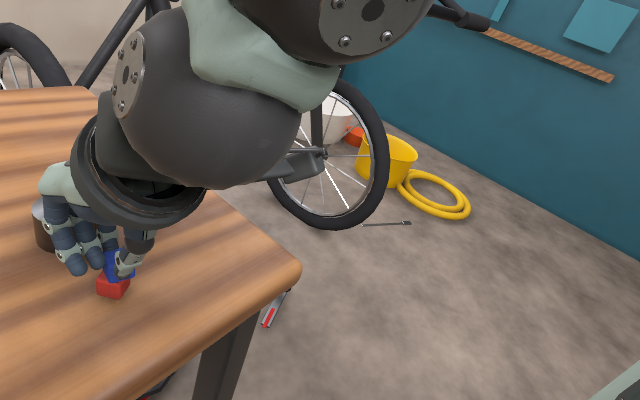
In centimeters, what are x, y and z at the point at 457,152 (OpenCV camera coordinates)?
(115.9, -40.0, 317.3)

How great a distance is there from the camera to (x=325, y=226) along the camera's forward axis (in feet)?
5.791

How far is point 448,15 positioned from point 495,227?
169.7 centimetres

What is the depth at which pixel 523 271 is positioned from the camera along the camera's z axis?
2.087m

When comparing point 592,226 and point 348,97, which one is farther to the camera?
point 592,226

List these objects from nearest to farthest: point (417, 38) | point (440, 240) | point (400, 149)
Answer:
1. point (440, 240)
2. point (400, 149)
3. point (417, 38)

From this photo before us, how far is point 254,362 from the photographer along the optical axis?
118.2 centimetres

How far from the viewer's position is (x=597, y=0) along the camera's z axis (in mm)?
2337

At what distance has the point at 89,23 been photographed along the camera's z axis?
243.9cm

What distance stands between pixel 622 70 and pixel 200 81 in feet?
10.253

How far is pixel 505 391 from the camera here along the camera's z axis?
1.381 metres

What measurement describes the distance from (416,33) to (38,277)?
3292 millimetres

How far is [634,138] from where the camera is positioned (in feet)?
8.105

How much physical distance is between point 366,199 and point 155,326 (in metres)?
1.339

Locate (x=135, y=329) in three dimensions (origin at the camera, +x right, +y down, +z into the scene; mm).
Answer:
(-144, 101, 293)

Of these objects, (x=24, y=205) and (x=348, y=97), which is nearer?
(x=24, y=205)

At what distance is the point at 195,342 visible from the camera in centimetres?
30.6

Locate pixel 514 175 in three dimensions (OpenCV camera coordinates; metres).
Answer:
(1.531, -0.193, 2.964)

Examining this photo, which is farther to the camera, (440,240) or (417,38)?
(417,38)

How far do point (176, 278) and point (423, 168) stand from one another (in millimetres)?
2687

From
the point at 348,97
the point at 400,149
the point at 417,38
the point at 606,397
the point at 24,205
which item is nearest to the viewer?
the point at 606,397

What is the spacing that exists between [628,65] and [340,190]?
6.583ft

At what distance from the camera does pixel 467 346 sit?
150.6 centimetres
